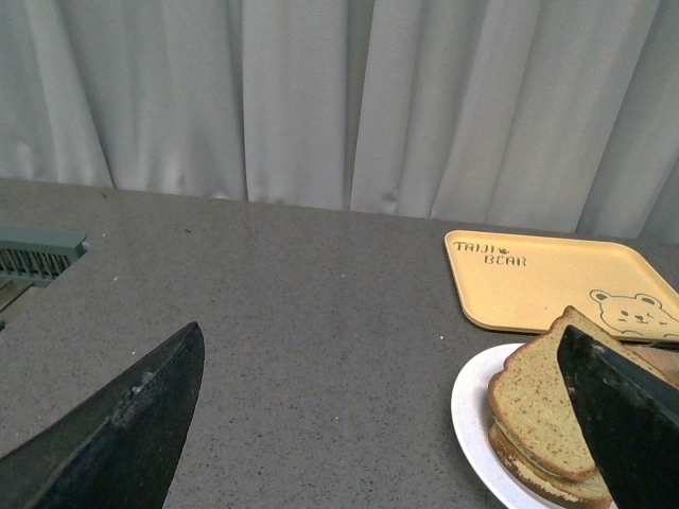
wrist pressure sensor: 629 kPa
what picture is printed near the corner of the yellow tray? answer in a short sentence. it has a line drawing of a bear on it.
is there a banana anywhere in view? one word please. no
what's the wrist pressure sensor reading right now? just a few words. 629 kPa
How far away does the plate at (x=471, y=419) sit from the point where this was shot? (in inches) 14.7
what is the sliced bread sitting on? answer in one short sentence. the bread is sitting on a white plate.
